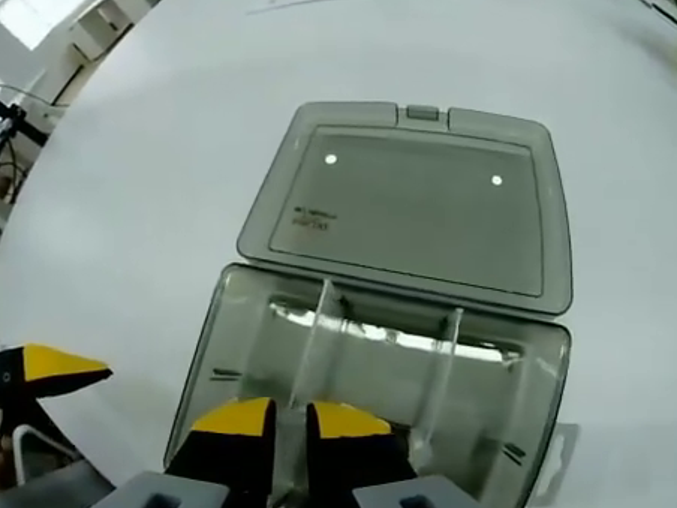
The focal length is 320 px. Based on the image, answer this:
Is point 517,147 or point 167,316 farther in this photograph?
point 167,316

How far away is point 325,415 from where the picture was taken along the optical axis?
9.7 cm

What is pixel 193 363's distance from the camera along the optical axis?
13.3cm

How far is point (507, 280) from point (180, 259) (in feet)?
0.696

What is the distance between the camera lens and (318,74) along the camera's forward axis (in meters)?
0.255

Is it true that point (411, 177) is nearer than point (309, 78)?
Yes

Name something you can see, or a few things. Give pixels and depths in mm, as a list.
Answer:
- open plastic box [205,372]: 137 mm
- tabletop [111,117]: 344 mm

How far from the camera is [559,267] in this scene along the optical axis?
123mm

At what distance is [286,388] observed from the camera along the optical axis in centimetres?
16.3

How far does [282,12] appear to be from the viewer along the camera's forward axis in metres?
0.330

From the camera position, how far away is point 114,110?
0.352 m

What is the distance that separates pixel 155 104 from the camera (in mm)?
315

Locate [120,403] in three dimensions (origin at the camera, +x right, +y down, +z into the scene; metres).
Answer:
(-0.164, 0.117, 0.181)

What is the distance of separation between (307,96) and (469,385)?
0.800ft

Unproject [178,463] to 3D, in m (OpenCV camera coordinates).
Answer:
(-0.037, 0.052, 0.057)

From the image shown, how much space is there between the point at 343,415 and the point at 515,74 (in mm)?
284

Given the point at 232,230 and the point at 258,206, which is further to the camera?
the point at 232,230

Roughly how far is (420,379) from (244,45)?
387mm
